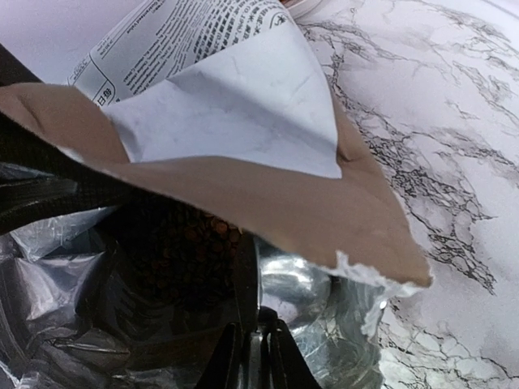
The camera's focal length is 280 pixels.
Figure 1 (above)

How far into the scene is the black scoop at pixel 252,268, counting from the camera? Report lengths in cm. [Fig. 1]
Around 9.6cm
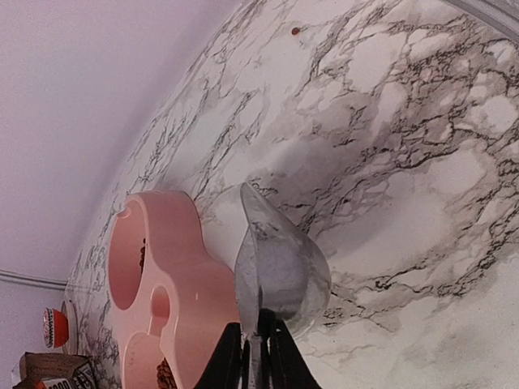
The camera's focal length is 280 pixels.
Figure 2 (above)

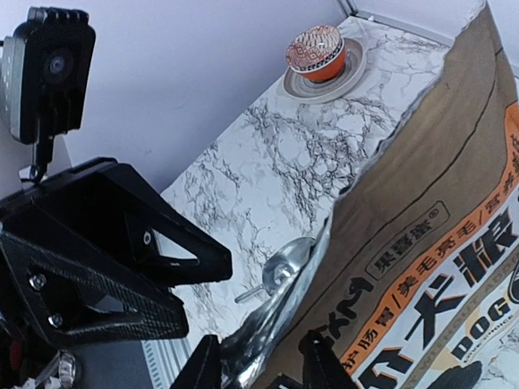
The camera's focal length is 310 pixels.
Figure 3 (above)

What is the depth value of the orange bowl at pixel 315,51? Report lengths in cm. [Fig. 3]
Around 53.5cm
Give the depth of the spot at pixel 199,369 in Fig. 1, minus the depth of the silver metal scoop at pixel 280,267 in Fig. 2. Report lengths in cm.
2.6cm
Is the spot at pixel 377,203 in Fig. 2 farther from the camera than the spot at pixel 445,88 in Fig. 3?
Yes
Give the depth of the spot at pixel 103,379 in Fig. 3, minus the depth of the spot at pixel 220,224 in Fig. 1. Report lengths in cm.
37.1cm
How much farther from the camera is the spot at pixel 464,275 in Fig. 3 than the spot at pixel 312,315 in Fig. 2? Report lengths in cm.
3.5cm
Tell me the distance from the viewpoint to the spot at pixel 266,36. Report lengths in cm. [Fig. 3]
Around 66.7cm
